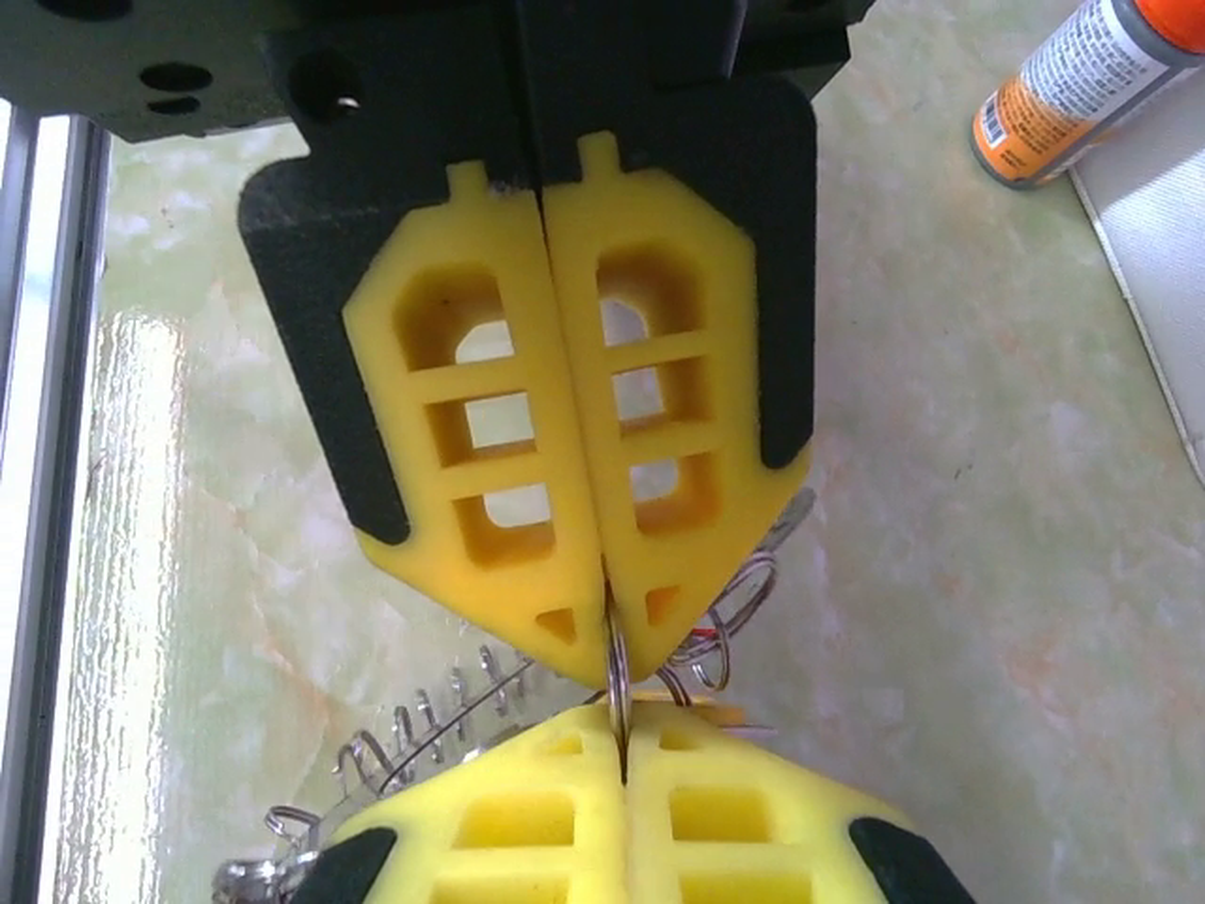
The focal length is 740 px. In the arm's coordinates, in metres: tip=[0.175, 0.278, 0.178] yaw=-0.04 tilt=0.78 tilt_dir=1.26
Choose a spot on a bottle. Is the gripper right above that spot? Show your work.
Bottle: pixel (1119, 51)
Where the gripper would land: (494, 711)
Offset right in the image ~ 0.235 m
Offset up in the image ~ 0.248 m
Image right, in the arm's axes = (cos(yaw), sin(yaw)) = (cos(-0.04), sin(-0.04)) = (0.999, -0.040)
Image up, in the arm's axes = (-sin(yaw), cos(yaw)) = (0.040, 0.999)
Move = offset right * image right + offset up * image up = 0.235 * (0.999, -0.040) + 0.248 * (0.040, 0.999) = (0.245, 0.238) m
Target = tip + move = (0.175, 0.278) + (0.245, 0.238) = (0.420, 0.516) m
Distance to move = sqrt(0.245**2 + 0.238**2) = 0.342 m
Lined up (within 0.02 m)? 0.342 >= 0.02, so no
